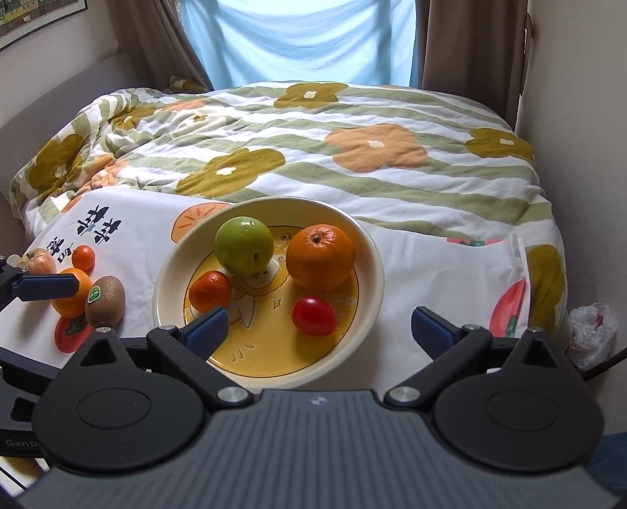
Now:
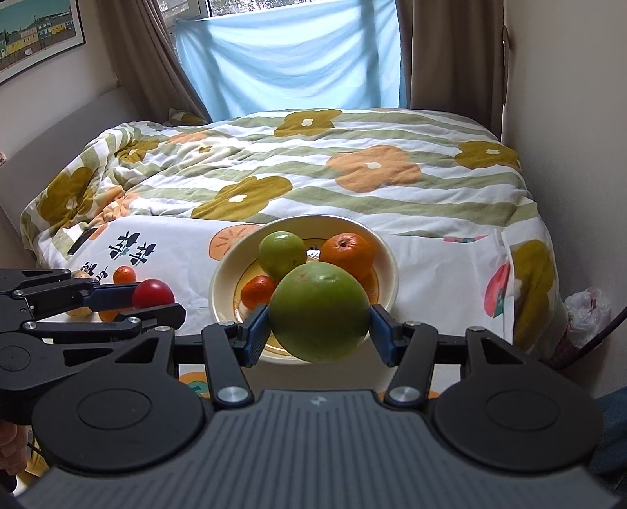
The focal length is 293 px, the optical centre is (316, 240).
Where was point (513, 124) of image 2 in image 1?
[529, 116]
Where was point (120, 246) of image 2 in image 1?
[88, 220]
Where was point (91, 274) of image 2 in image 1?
[56, 251]
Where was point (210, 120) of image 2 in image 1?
[211, 88]
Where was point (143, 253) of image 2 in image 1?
[108, 230]
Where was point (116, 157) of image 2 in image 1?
[109, 123]
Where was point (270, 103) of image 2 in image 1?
[273, 74]
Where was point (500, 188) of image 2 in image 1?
[512, 183]
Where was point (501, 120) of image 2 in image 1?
[516, 110]
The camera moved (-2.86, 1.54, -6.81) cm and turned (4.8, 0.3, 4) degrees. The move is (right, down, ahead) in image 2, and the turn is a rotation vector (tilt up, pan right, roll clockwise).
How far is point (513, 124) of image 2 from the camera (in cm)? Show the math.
Same point in image 1: (529, 116)
Lens distortion: too large to triangulate
Depth ≈ 100.2 cm
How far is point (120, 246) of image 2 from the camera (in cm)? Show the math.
Same point in image 1: (88, 220)
Lens distortion: too large to triangulate
Depth ≈ 44.7 cm
